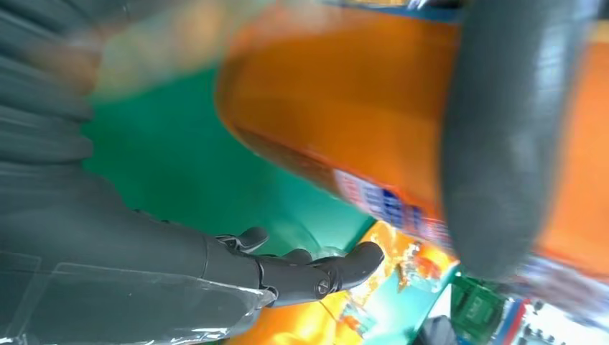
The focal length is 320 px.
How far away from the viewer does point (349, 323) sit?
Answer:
39 cm
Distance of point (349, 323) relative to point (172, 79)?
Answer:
34 cm
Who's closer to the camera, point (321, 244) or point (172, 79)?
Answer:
Point (172, 79)
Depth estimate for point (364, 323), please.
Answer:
41 cm
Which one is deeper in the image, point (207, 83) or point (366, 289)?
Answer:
Point (366, 289)
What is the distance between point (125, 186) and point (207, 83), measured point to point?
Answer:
9 cm
